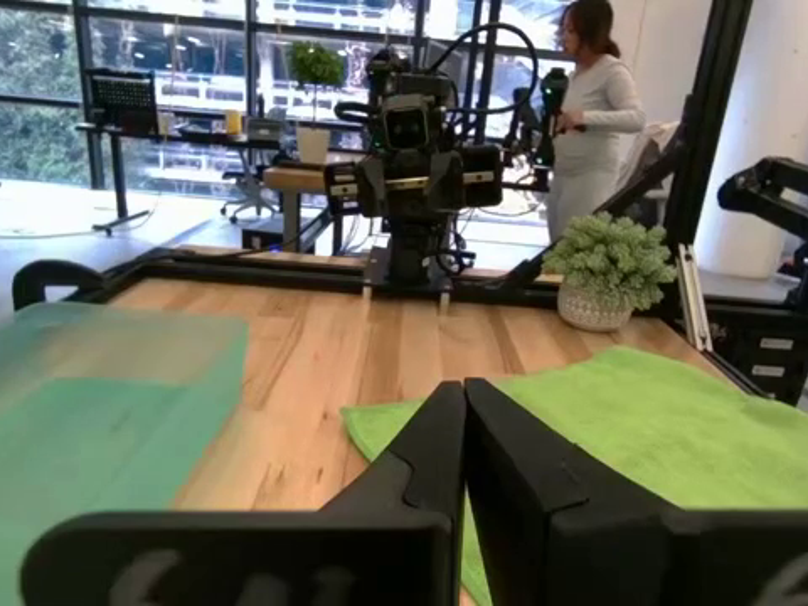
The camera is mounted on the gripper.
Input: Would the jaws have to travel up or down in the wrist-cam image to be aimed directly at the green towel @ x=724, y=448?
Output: down
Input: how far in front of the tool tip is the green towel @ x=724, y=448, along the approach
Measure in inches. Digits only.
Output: 11.5
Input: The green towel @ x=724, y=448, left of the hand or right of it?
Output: right
